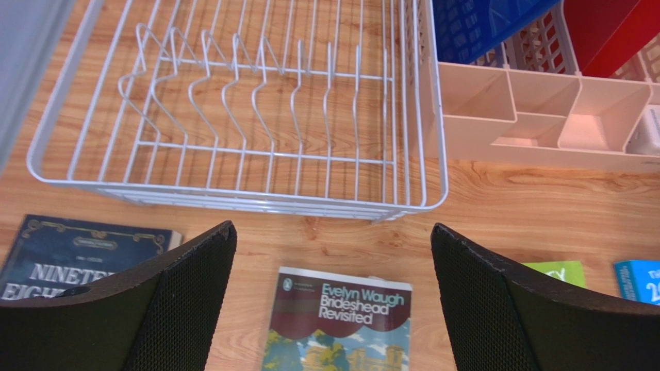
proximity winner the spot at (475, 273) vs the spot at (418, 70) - The spot at (475, 273)
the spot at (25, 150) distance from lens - 35.2 centimeters
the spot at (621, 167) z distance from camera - 40.4 centimeters
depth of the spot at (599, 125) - 40.0 centimeters
